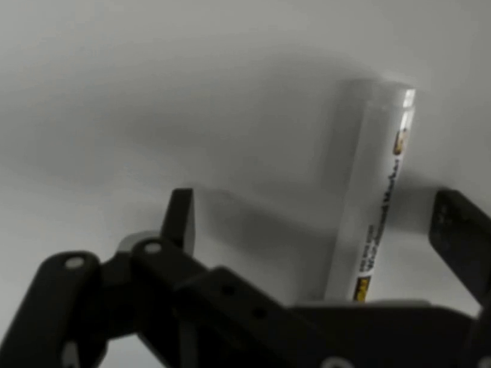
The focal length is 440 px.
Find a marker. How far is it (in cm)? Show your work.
Position in the image: (388, 111)
Edge pixels: (348, 188), (391, 197)
Size in the image = sqrt((391 - 348)^2 + (197 - 188)^2) = 44 px
True size: about 1.5 cm
Depth = focal length * true size / size in the image = 440 * 1.5 / 44 = 15.0 cm
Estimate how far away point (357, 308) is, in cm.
9.6
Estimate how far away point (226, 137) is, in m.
0.163
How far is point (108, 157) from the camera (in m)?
0.172
